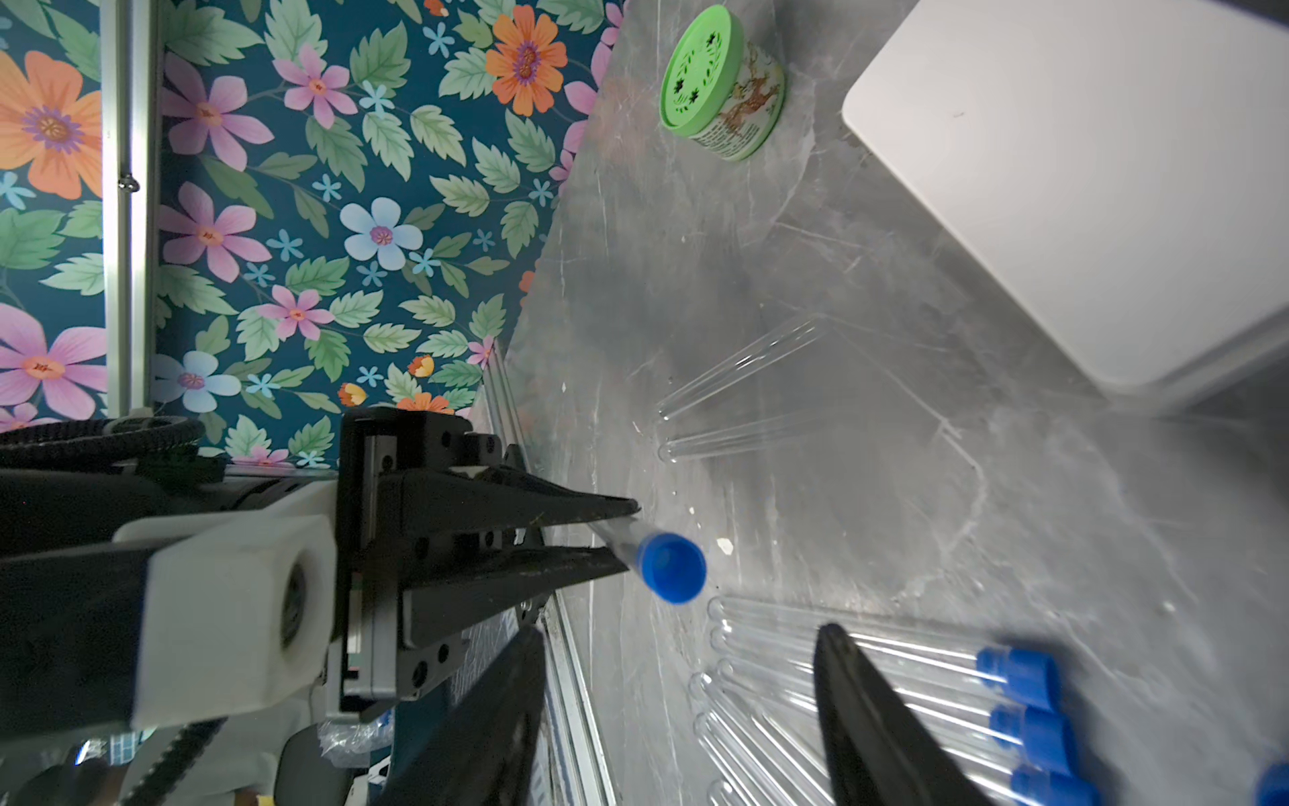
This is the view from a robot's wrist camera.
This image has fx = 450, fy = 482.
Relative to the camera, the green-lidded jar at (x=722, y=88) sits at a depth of 25.8 cm.
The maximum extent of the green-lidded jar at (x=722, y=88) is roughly 7.9 cm.
